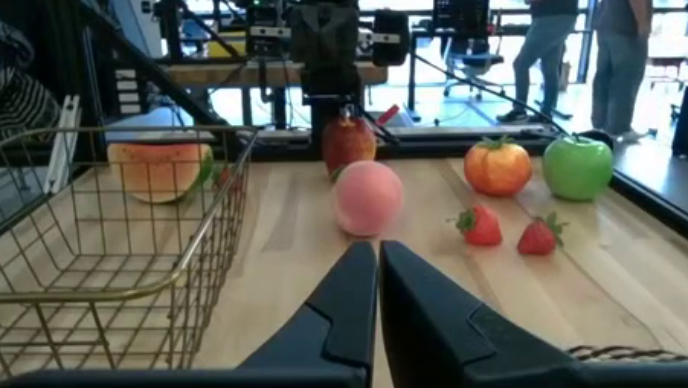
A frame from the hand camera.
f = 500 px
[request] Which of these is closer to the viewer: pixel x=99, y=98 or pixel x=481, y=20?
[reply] pixel x=99, y=98
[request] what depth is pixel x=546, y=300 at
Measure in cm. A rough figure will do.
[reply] 41 cm
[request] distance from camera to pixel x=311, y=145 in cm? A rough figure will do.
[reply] 72 cm
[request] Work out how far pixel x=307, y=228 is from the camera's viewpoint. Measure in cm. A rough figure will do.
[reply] 52 cm
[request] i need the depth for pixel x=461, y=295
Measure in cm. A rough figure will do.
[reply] 8 cm
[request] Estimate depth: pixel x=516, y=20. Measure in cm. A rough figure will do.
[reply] 358 cm
